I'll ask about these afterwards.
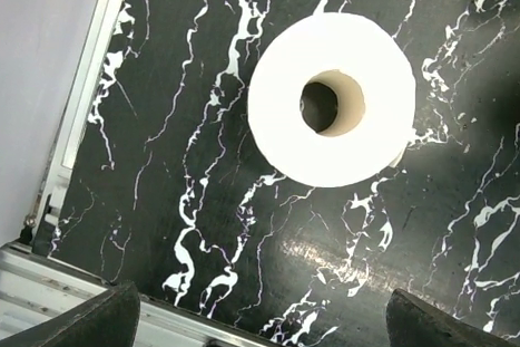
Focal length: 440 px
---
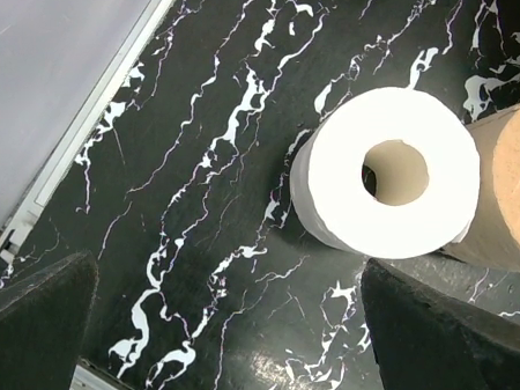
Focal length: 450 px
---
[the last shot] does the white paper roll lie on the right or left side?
right
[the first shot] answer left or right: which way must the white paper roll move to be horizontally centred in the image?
left
